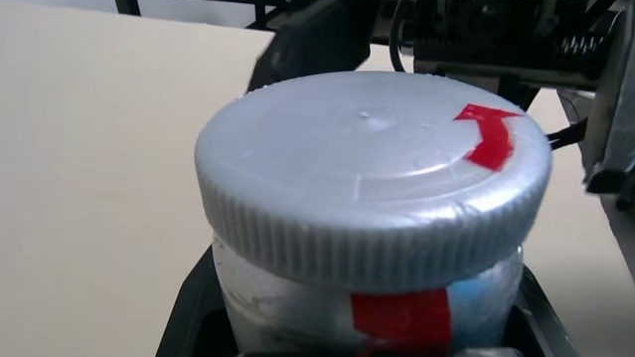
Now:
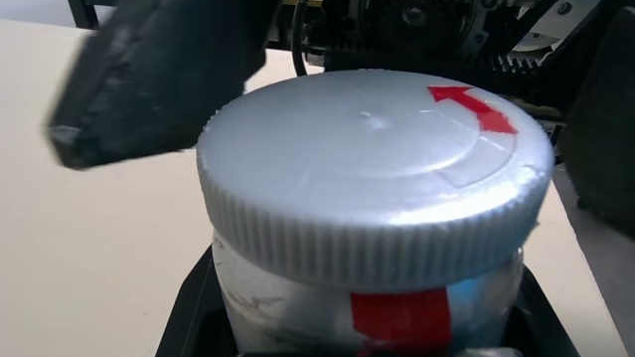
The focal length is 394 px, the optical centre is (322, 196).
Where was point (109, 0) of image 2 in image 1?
out of view
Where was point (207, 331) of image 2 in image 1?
on the gripper
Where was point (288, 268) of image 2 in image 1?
on the gripper
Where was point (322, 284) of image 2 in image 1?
on the gripper
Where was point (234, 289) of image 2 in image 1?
on the gripper
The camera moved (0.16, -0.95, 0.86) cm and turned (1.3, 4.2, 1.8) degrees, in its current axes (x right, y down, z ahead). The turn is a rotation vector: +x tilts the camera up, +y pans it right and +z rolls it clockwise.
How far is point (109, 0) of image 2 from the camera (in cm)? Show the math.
In image 1: out of view, so can't triangulate
Depth by eye ≈ 137.7 cm
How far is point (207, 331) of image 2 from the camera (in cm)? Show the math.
In image 1: it moves with the camera, so can't triangulate
Depth by eye ≈ 8.1 cm
